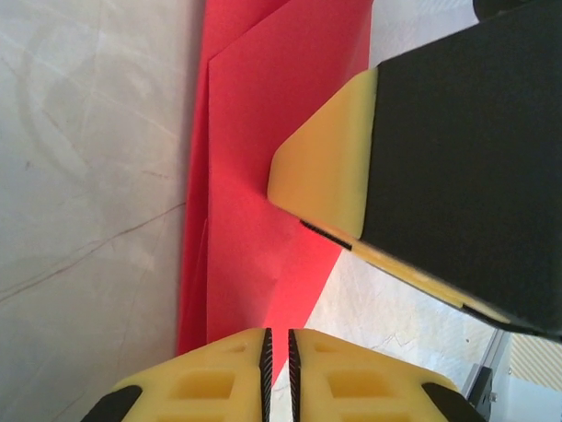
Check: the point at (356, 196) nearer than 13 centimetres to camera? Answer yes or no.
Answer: yes
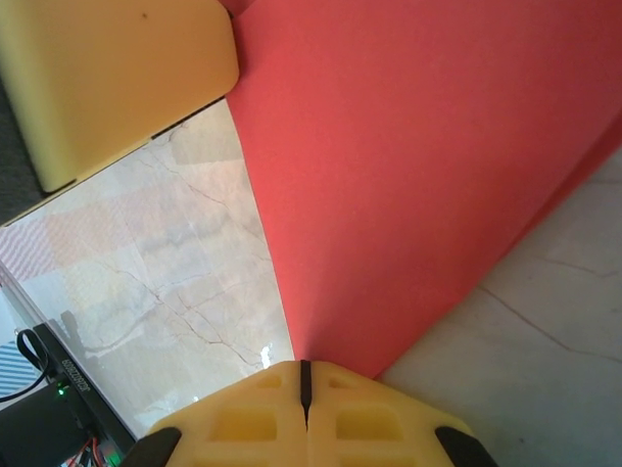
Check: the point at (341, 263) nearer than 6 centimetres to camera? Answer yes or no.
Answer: no
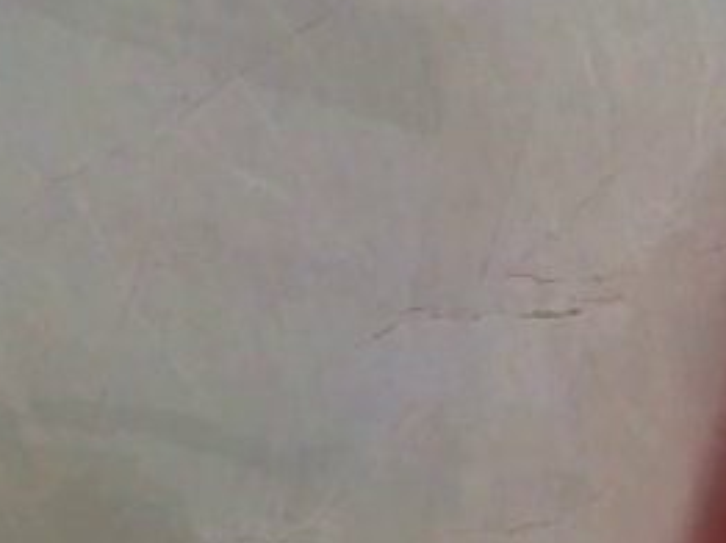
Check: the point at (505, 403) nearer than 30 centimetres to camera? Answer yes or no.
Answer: yes
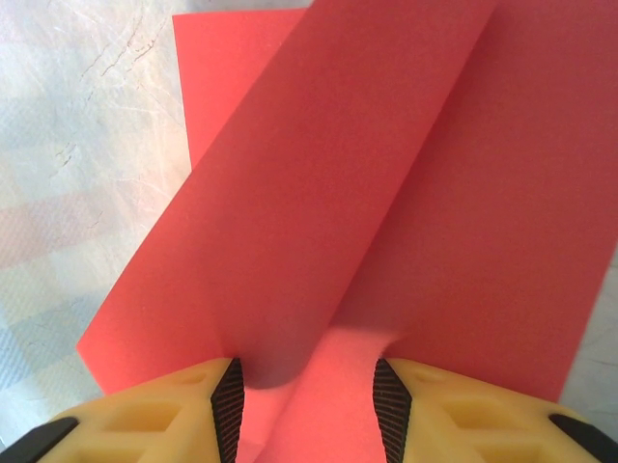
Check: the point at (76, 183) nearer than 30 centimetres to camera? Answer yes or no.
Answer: yes
